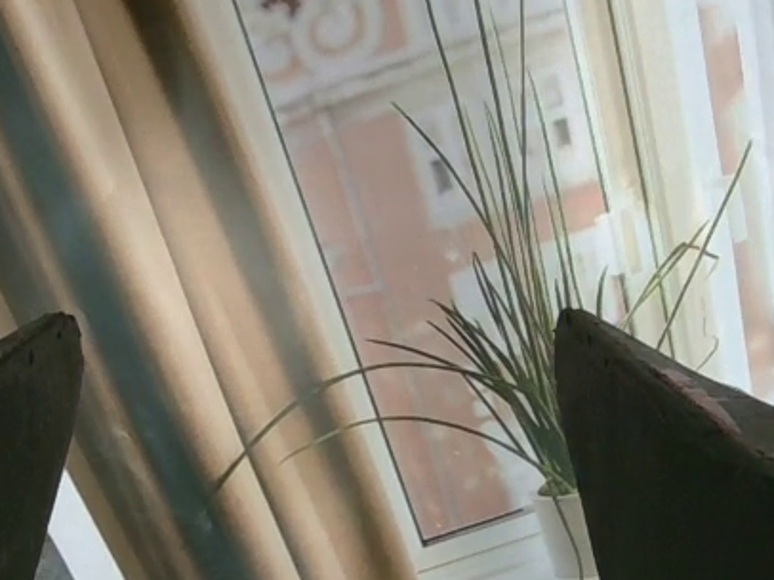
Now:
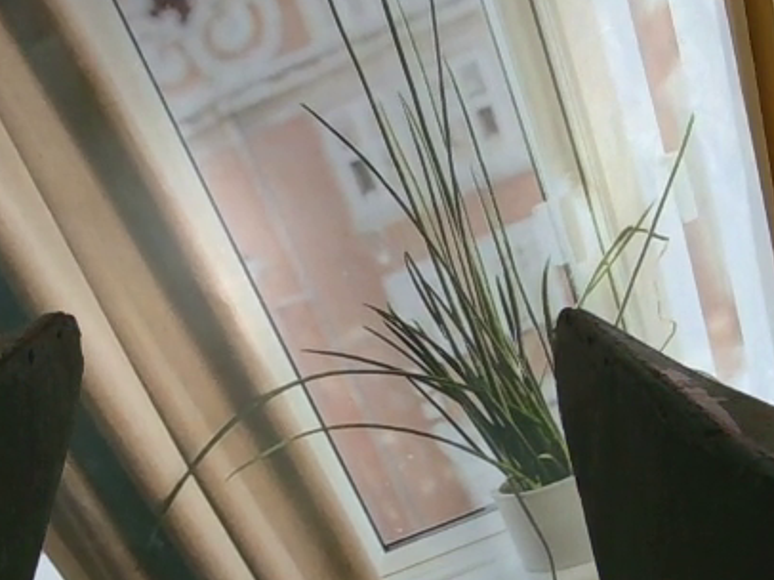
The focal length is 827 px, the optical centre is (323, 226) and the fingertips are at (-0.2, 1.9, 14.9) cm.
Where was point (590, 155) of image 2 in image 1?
[653, 171]
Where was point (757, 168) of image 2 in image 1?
out of view
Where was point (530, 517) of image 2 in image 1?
[564, 522]
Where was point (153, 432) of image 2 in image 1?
[214, 409]
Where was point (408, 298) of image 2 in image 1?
[471, 296]
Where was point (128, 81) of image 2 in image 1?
[234, 67]
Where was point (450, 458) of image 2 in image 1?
[495, 457]
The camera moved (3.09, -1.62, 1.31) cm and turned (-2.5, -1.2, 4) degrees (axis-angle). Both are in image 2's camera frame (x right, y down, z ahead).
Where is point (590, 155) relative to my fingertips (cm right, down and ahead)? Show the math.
Match in image 1: (653, 171)
Lens distortion: small
Corrected for the turn = (653, 171) rotated by (2.5, 1.2, -4) degrees = (669, 110)
Disparity in x = 669 - 590 = 79 px
Pixels from centre = 669 - 323 = 346 px
Depth = (focal length * move right - pixels from centre * move ahead) / disparity = (827 * 3.09 - 346 * 1.31) / 79 = (2555.43 - 453.26) / 79 = 2102.17 / 79 = 26.6 cm
Right of the camera = (x - centre x) * depth / focal length = (590 - 323) * 26.6 / 827 = 8.6 cm
Down from the camera = (y - centre y) * depth / focal length = (155 - 226) * 26.6 / 827 = -2.3 cm
Offset = (right, down, depth) - fingertips = (8.6, -2.3, 26.6) - (-0.2, 1.9, 14.9) = (8.8, -4.2, 11.7) cm
Would the fingertips close on that exact spot? no
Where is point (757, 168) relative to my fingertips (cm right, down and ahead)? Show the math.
Match in image 1: out of view, so can't triangulate
Depth by eye ≈ 27.3 cm
Right of the camera ≈ 14.5 cm
Down from the camera ≈ -1.9 cm
Offset = (right, down, depth) - fingertips = (14.5, -1.9, 27.3) - (-0.2, 1.9, 14.9) = (14.7, -3.8, 12.4) cm
Would the fingertips close on that exact spot? no
